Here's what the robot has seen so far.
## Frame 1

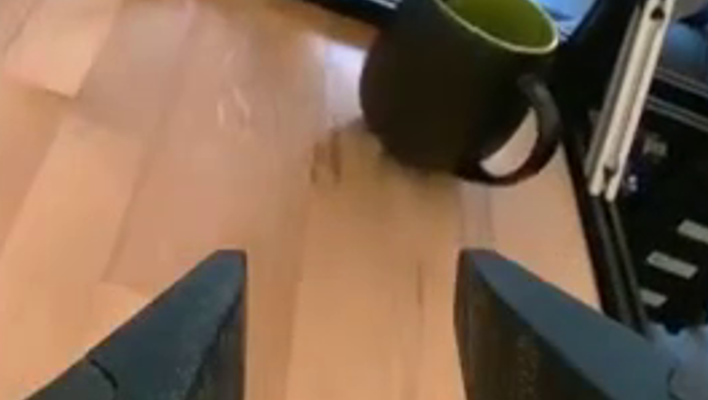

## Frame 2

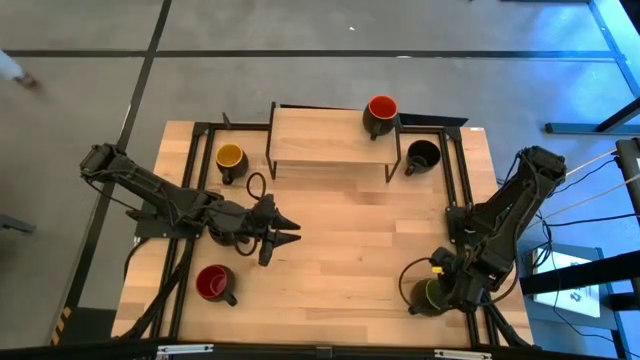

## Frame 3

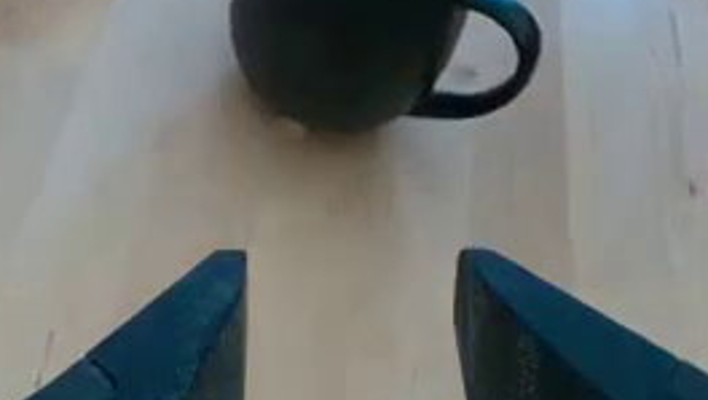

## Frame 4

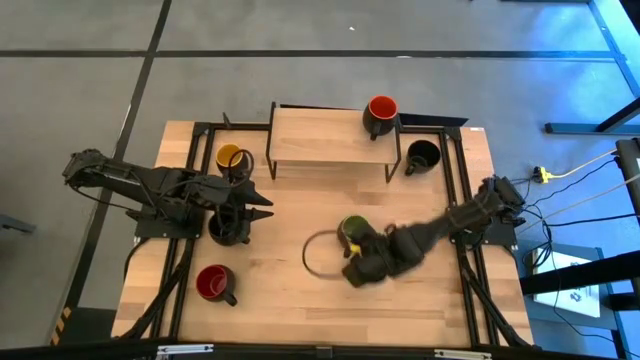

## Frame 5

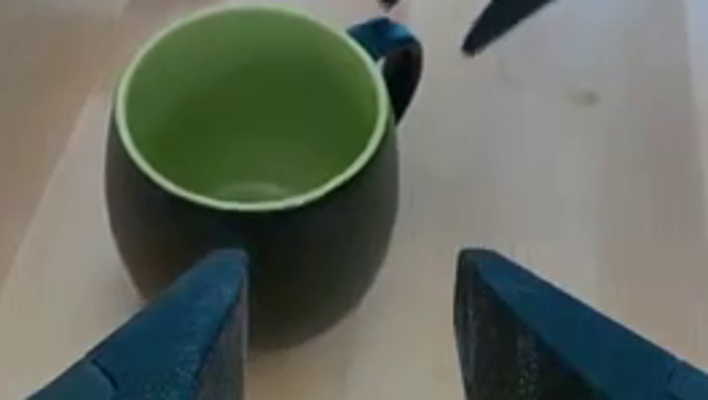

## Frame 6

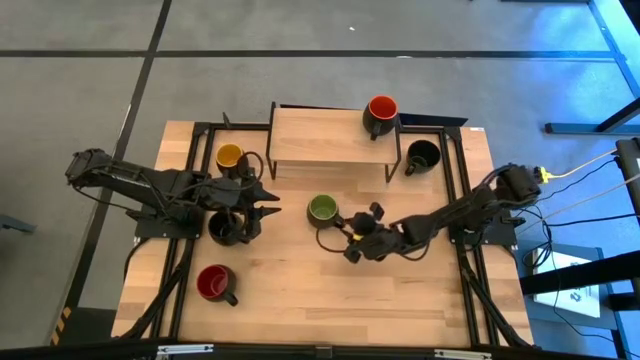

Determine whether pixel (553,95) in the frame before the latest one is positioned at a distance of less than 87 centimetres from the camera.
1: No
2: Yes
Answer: 2: Yes
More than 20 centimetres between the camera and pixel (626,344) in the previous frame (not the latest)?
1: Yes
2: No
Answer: 2: No
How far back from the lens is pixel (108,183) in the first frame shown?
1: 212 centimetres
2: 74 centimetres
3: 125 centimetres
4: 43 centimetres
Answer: 4: 43 centimetres
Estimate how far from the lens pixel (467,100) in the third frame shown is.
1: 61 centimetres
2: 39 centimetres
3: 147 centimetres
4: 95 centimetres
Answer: 2: 39 centimetres
